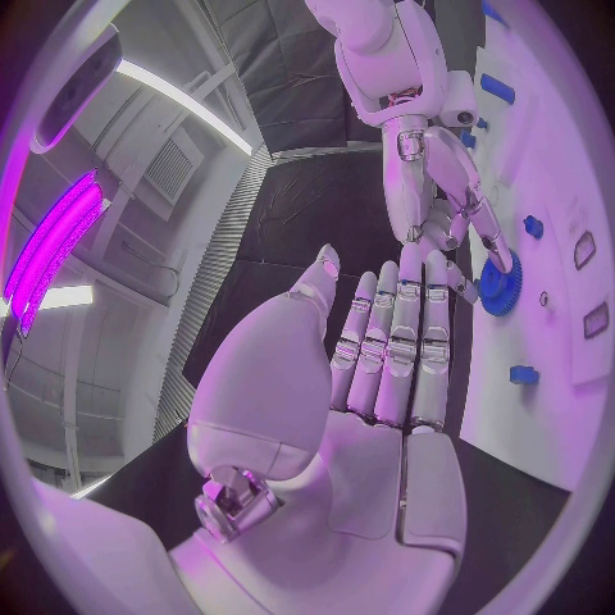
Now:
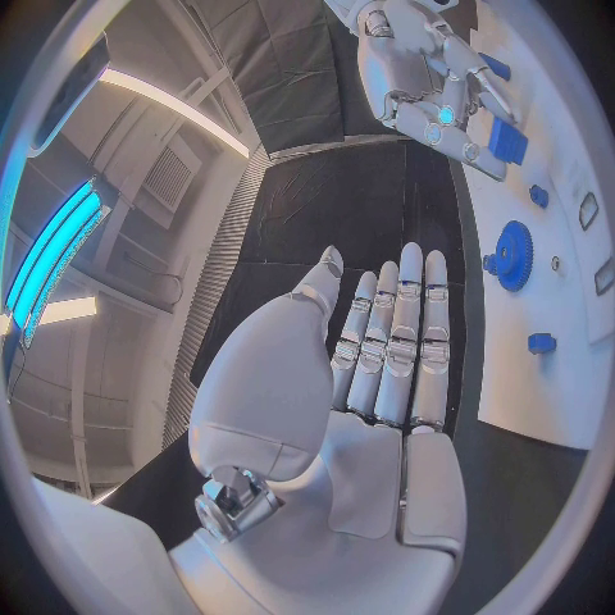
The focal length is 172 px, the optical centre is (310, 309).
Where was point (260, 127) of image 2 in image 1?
[264, 126]
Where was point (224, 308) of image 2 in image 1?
[220, 304]
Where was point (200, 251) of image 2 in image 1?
[198, 246]
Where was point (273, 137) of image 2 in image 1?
[276, 137]
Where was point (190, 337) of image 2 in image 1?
[185, 332]
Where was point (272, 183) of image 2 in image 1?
[273, 184]
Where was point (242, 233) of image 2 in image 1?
[241, 231]
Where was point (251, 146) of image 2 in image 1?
[254, 144]
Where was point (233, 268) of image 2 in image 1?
[231, 265]
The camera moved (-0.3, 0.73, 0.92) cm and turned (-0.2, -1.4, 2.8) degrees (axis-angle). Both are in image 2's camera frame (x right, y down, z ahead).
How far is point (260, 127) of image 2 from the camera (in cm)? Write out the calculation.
Same point in image 1: (264, 126)
Lens distortion: too large to triangulate
Depth ≈ 103.5 cm
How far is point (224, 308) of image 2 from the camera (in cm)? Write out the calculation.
Same point in image 1: (220, 304)
Lens distortion: too large to triangulate
Depth ≈ 102.0 cm
